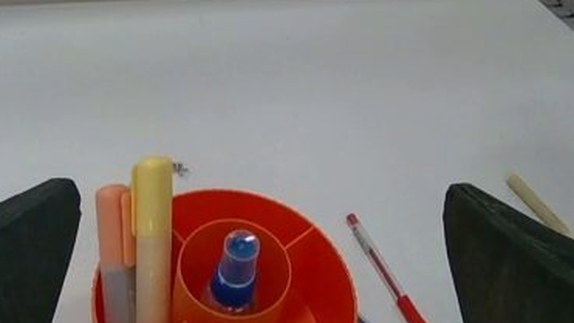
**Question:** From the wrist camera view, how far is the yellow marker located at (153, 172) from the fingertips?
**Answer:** 183 millimetres

